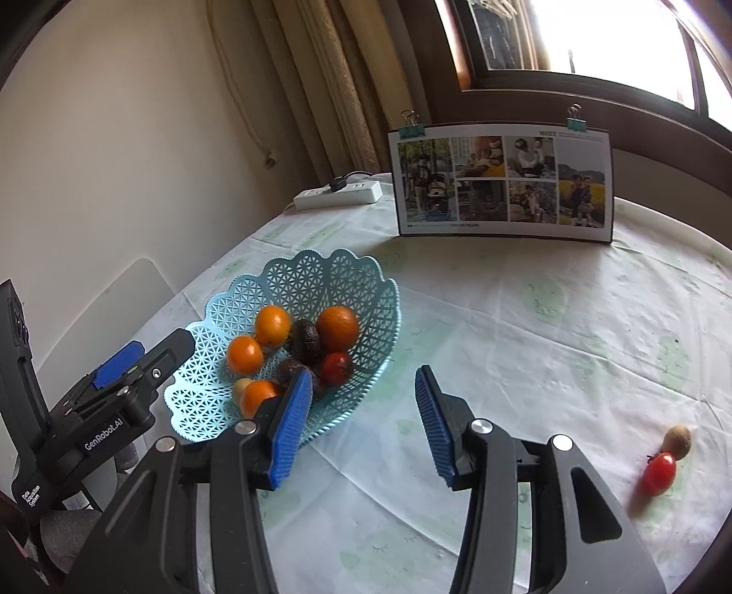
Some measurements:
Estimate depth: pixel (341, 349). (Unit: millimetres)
226 millimetres
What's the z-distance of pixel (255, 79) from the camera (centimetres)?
62.3 centimetres
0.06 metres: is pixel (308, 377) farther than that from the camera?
yes
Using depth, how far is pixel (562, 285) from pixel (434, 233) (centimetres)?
17.6 centimetres
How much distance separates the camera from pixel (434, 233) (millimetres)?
350 millimetres
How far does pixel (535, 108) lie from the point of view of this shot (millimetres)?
465 millimetres
